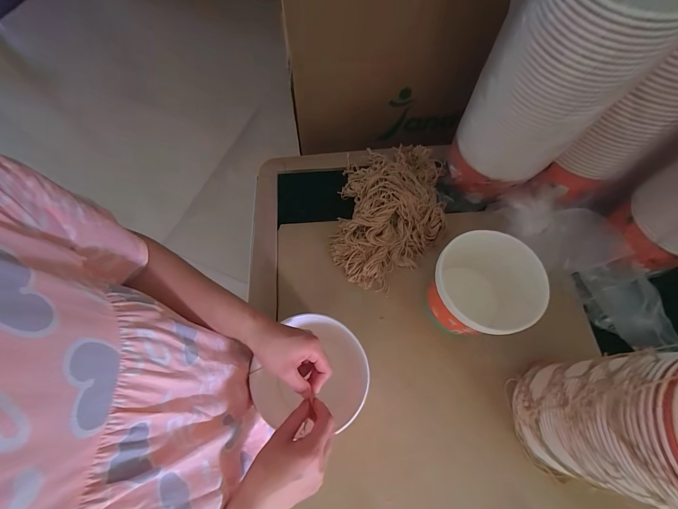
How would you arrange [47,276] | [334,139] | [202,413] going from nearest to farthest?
[47,276] < [202,413] < [334,139]

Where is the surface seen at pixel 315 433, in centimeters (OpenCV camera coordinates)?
(-2.5, 19.5, 33.7)

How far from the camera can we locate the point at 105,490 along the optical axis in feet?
0.65

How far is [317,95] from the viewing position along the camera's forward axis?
754 mm

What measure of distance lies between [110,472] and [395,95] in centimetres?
78.3

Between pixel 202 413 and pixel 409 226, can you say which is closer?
pixel 202 413

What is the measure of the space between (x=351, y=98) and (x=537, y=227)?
499mm

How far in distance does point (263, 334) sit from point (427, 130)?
0.72 meters

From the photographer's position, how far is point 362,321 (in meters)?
0.61

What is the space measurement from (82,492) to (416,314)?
0.51 metres

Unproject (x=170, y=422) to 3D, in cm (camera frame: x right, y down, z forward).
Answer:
(-14.6, 14.5, 26.8)

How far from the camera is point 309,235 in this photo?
2.170 ft

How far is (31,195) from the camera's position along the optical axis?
0.24m

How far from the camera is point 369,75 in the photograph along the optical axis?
0.68m

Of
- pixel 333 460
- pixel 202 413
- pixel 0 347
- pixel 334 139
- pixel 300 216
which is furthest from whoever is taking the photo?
pixel 334 139

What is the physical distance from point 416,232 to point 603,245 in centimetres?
34.7

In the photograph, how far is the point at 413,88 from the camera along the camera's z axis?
27.39 inches

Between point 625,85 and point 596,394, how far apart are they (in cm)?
36.8

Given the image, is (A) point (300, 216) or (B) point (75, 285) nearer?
(B) point (75, 285)

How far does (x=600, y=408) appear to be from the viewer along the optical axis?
0.36 meters

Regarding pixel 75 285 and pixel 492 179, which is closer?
pixel 75 285

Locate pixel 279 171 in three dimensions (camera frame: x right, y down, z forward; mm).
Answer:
(-138, -194, 723)

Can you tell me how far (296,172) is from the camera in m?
0.72
